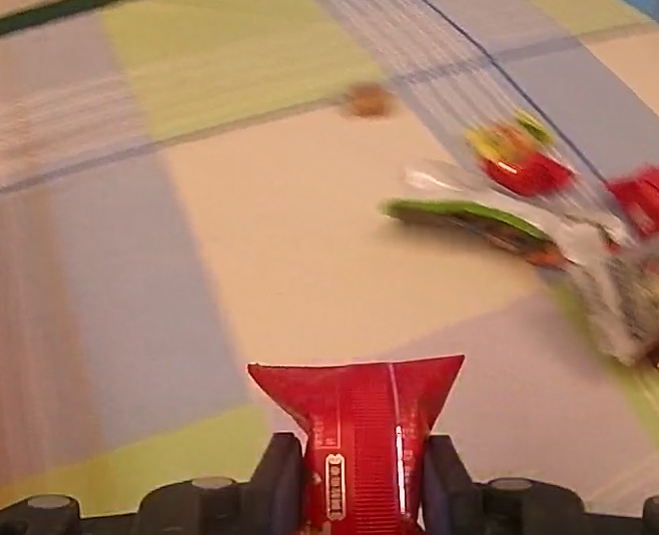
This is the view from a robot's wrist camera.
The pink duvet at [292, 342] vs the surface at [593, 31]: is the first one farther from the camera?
not in the image
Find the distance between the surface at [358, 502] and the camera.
12.5 cm
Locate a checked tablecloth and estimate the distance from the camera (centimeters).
[204, 237], 36.9 cm
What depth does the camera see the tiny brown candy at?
43.4 cm
